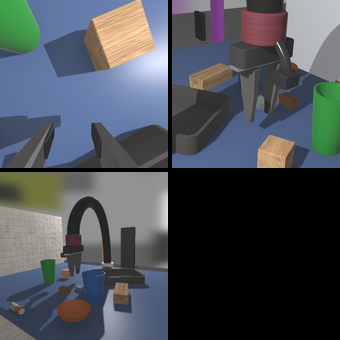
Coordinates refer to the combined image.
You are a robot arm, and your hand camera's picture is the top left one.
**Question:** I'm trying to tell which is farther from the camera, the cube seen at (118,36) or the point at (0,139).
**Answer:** The point at (0,139) is further away.

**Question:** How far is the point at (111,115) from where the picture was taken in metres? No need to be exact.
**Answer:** Estimated at 0.13 metres.

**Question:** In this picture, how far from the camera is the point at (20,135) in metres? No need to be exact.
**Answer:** Its depth is about 0.11 metres.

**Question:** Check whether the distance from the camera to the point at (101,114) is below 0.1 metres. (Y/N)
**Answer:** N

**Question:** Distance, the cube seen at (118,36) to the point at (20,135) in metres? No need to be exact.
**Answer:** It's about 0.17 metres.

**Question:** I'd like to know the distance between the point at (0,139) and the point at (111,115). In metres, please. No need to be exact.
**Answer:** About 0.16 metres, straight-line.

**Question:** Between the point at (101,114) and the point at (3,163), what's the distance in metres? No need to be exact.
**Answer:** About 0.16 metres.

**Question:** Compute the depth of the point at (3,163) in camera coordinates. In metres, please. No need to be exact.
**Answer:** I'd say 0.11 metres.

